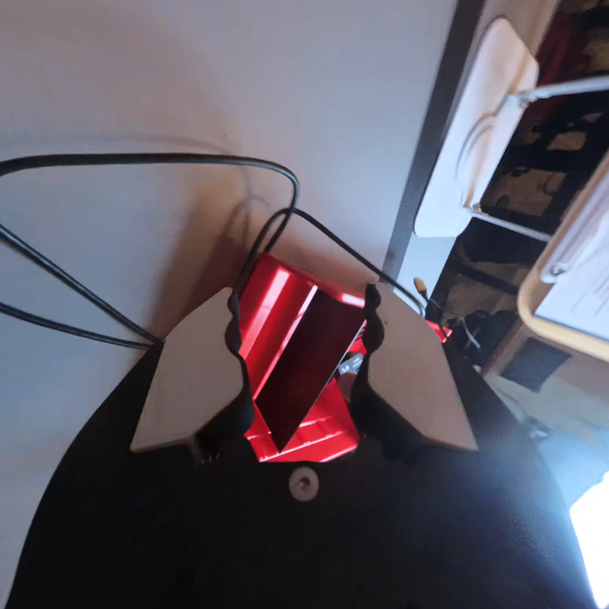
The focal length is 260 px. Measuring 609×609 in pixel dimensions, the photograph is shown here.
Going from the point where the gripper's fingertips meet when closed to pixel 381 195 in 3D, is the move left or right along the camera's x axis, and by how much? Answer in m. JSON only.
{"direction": "right", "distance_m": 0.088}

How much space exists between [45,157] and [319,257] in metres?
0.21

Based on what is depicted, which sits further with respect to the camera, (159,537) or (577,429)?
(577,429)

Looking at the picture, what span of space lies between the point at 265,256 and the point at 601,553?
0.64m

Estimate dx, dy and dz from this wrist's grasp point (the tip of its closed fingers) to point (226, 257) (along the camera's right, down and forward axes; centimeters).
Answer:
(-6.6, -3.2, 7.4)

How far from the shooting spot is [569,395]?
101.39 inches

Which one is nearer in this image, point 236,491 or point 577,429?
point 236,491

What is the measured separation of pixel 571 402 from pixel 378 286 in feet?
12.37

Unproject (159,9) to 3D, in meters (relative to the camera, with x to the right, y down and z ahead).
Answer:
(-0.075, -0.151, 0.131)

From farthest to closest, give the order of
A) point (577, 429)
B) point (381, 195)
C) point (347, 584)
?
point (577, 429)
point (381, 195)
point (347, 584)

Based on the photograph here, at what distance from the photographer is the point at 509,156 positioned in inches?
66.32

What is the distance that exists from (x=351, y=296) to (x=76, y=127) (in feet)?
0.58

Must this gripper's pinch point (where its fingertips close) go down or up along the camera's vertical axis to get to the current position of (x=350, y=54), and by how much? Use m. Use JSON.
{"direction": "up", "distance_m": 0.184}

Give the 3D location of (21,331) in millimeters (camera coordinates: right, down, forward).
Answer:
(-179, 17, 161)

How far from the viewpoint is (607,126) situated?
1002mm

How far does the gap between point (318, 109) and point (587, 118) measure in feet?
6.87

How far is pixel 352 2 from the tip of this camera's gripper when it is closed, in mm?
210

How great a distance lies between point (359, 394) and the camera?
76mm

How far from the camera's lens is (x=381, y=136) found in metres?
0.25

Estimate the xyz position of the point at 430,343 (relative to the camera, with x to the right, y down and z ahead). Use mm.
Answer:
(44, 14, 89)

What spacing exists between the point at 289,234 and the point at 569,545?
0.773ft

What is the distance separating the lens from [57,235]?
0.15m

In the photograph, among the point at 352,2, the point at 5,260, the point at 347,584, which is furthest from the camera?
the point at 352,2

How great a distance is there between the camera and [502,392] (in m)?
3.43

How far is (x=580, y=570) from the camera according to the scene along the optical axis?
0.139ft

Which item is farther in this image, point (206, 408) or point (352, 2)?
point (352, 2)

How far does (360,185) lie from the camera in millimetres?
266
